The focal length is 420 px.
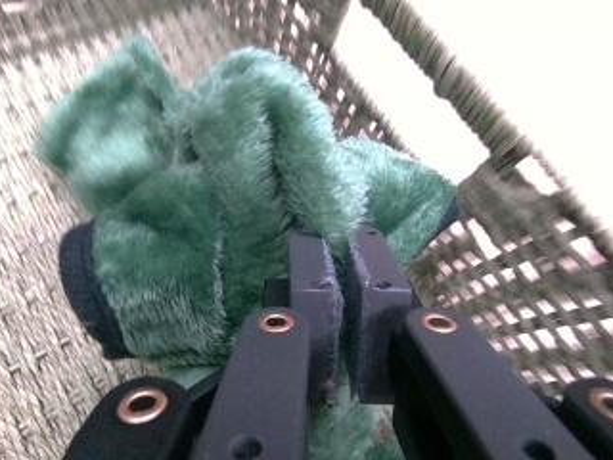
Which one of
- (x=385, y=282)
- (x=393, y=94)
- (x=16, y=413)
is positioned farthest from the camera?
(x=393, y=94)

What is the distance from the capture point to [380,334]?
0.266ft

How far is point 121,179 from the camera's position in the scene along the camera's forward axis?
186 millimetres

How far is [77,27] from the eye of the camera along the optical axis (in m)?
0.245

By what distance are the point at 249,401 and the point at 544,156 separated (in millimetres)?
115

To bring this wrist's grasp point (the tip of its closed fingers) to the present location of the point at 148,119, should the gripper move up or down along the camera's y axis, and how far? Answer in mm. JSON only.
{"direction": "up", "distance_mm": 62}

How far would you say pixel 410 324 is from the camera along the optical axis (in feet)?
0.239

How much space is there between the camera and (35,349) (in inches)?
7.22

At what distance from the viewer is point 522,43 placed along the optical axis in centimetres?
31.7

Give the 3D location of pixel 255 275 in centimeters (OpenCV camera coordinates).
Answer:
(-1.4, 1.2, 11.0)

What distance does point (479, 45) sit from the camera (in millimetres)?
308

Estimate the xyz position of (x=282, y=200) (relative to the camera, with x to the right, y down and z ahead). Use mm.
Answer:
(-6, -7, 104)

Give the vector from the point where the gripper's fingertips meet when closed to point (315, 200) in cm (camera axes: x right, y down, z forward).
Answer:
(-0.4, -1.4, -1.6)

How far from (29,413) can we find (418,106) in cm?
27.1

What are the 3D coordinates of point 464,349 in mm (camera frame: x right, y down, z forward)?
(25, 19, 66)

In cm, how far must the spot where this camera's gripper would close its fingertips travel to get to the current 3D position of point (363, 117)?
10.0

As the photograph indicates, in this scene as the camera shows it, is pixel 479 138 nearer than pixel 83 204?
Yes

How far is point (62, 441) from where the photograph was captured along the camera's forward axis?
6.85 inches

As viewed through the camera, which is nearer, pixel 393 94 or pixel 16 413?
pixel 16 413

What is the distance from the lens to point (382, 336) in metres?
0.081

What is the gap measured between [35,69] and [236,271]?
208 mm

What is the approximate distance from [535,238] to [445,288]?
0.067m

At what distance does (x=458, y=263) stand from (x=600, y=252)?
0.208 feet

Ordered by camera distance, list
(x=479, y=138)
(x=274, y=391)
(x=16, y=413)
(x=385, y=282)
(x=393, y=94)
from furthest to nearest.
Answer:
(x=393, y=94) → (x=16, y=413) → (x=479, y=138) → (x=385, y=282) → (x=274, y=391)

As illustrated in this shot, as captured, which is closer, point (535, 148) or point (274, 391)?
point (274, 391)

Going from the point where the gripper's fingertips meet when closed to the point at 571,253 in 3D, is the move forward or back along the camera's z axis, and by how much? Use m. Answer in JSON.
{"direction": "forward", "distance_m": 0.023}
